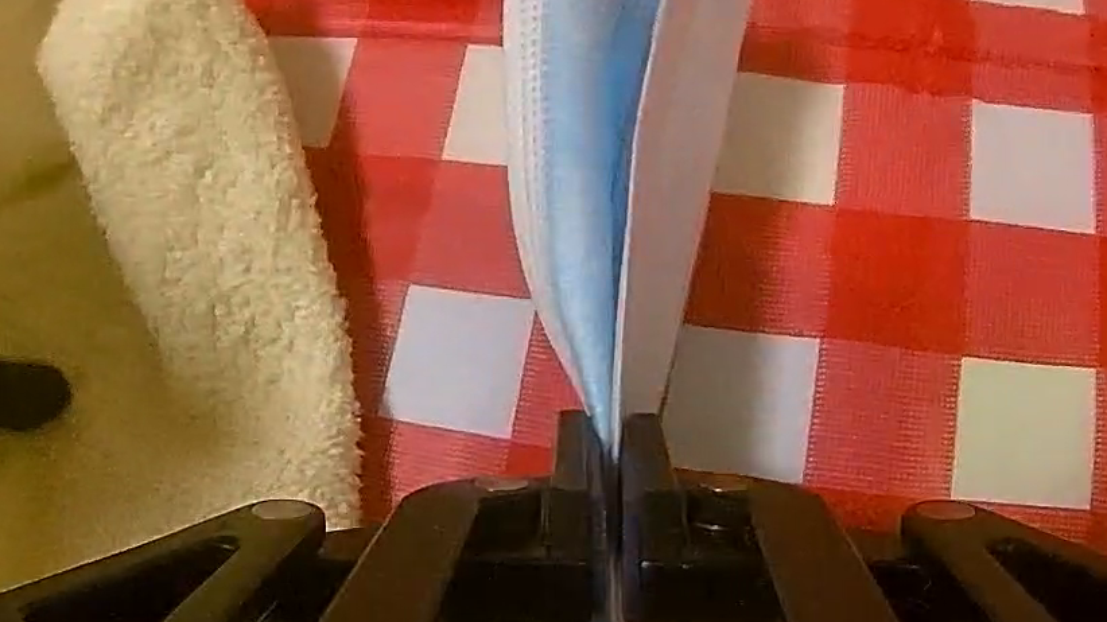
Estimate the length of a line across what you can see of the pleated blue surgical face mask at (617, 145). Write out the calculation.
Actual size ≈ 3.3 cm
Endpoints: (507, 119), (713, 169)
Apparent size = √((713 - 507)² + (169 - 119)²) = 212 px
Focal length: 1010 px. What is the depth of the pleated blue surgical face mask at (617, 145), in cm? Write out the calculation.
Distance from the camera = focal length × actual size / apparent size = 1010 × 3.3 / 212 = 15.7 cm
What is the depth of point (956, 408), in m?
0.17
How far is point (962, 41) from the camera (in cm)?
20.5
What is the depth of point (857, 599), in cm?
7.2
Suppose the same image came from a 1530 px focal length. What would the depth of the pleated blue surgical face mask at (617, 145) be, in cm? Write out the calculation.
Distance from the camera = focal length × actual size / apparent size = 1530 × 3.3 / 212 = 23.8 cm
